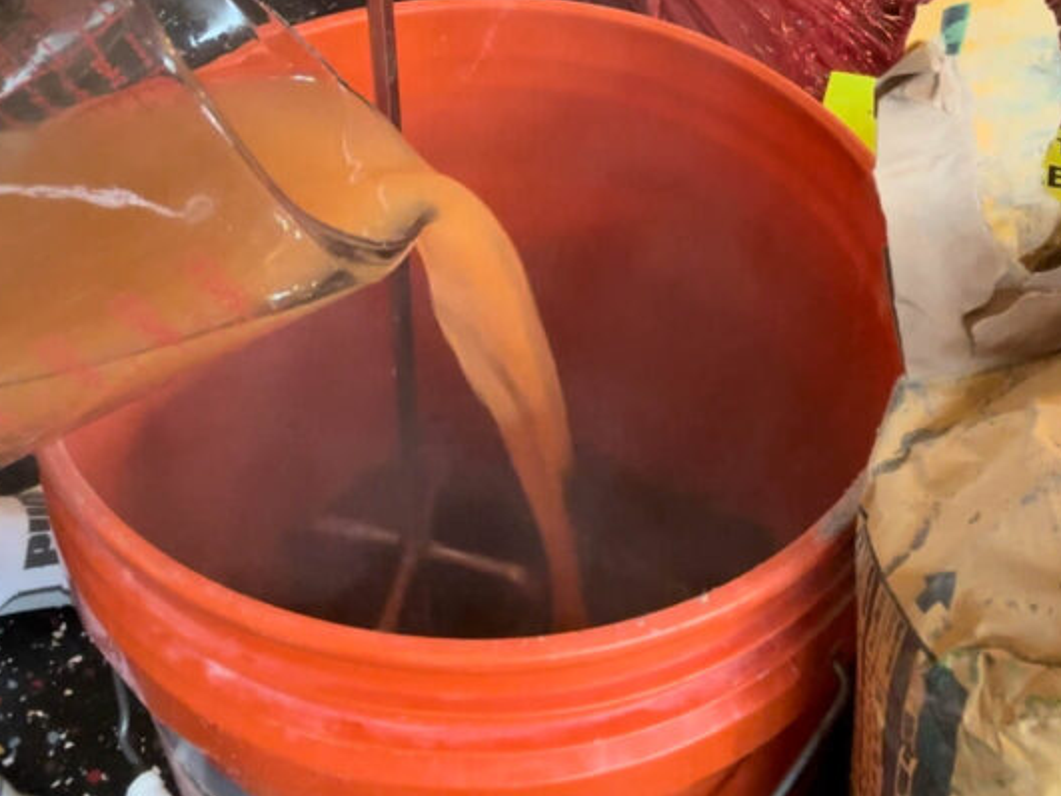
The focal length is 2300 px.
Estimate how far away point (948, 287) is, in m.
0.706
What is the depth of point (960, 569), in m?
0.662
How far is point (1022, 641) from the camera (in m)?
0.645
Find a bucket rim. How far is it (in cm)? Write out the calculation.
Position in the image: (558, 647)
Edges: (288, 647), (872, 167)
Span in pixels = sqrt((872 - 288)**2 + (647 - 167)**2) = 756 px
True span ~ 23.2 cm
Depth = focal length * true span / span in pixels = 2300 * 23.2 / 756 = 70.6 cm
